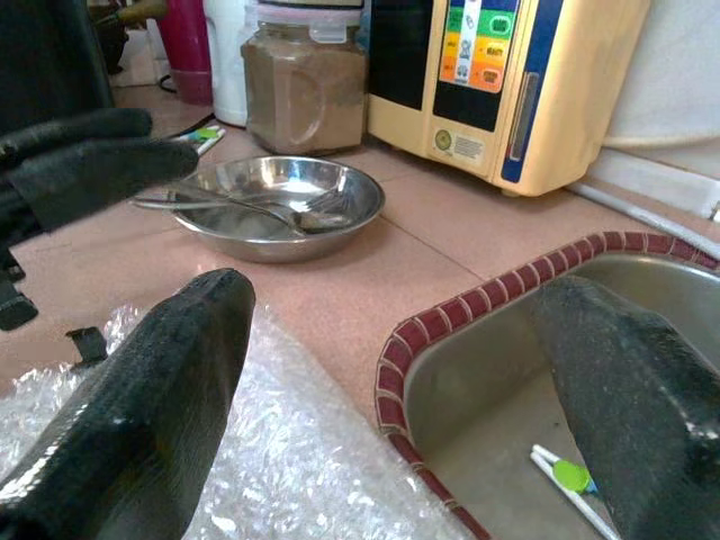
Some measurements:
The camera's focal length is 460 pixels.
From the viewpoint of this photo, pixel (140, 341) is 6.8 cm away.
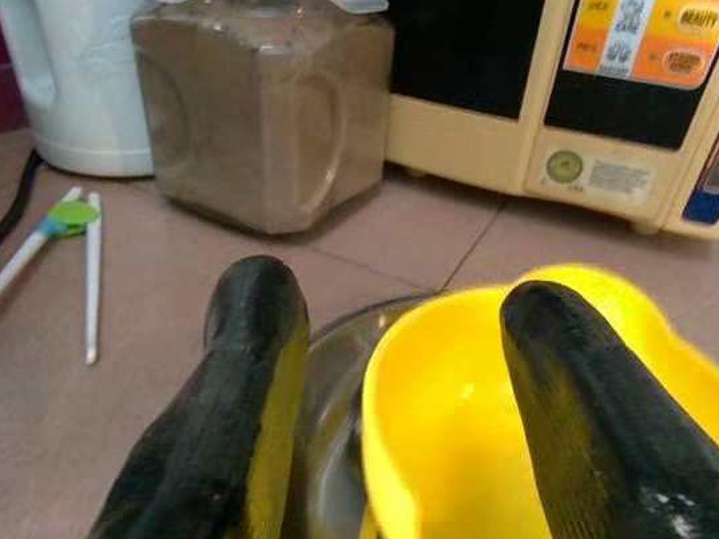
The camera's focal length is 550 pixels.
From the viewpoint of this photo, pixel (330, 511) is 17.1 cm away.
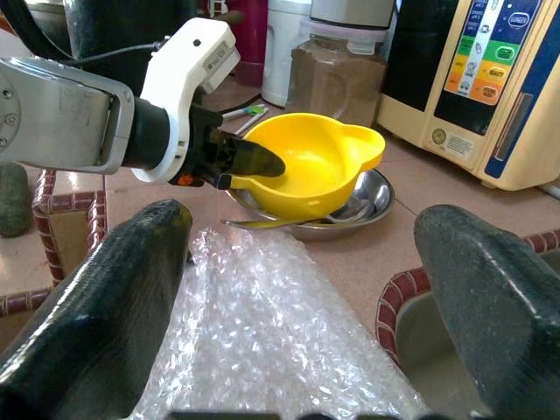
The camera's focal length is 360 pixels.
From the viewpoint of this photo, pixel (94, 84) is 19.0 cm away.
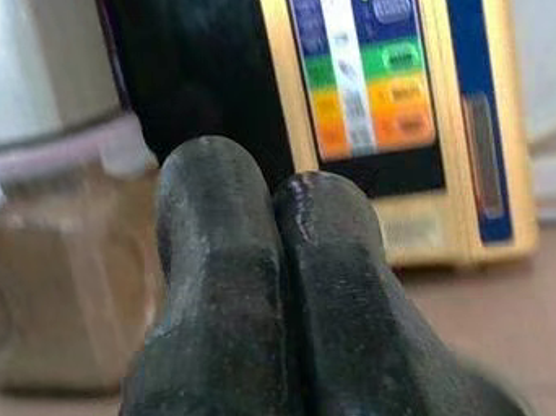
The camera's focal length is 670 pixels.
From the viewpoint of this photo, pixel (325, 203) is 8.9 cm away.
